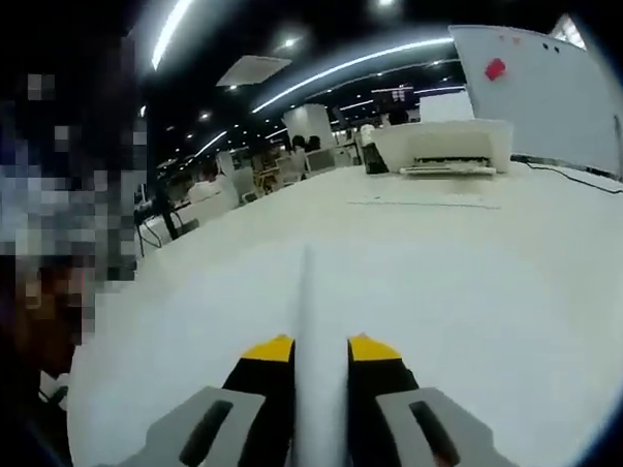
how far away is the point at x=203, y=115 from the camera in this shot
(Unit: metres) Number only.
3.73
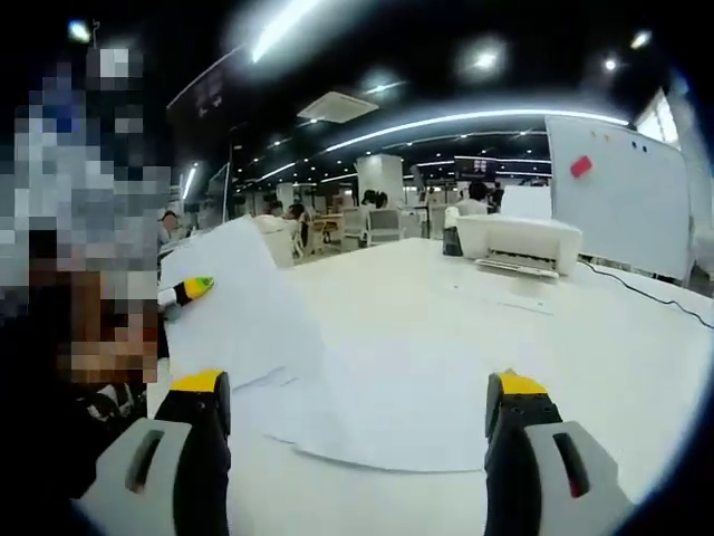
how far away is the point at x=223, y=99 from the camera in this shot
(Unit: metres) Number only.
0.57
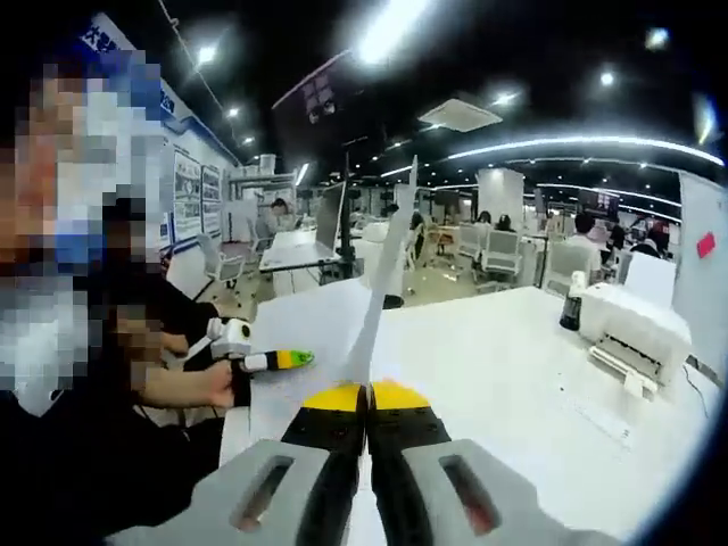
how far away is the point at x=460, y=321 from the camera in this shot
(Unit: metres) Number only.
0.64
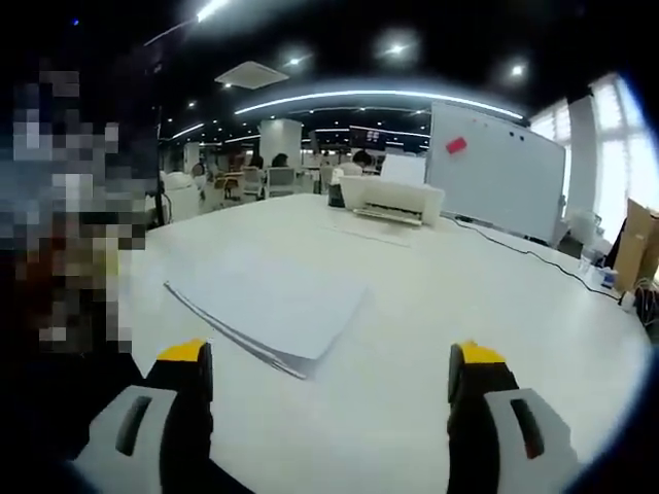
how far away is the point at x=351, y=116 from the camera in this shot
(Unit: metres) Number only.
4.80
